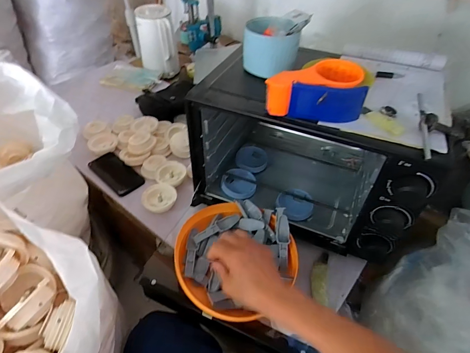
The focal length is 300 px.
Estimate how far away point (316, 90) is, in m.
0.469
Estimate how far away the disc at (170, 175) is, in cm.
77.7
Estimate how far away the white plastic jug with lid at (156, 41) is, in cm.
116.7
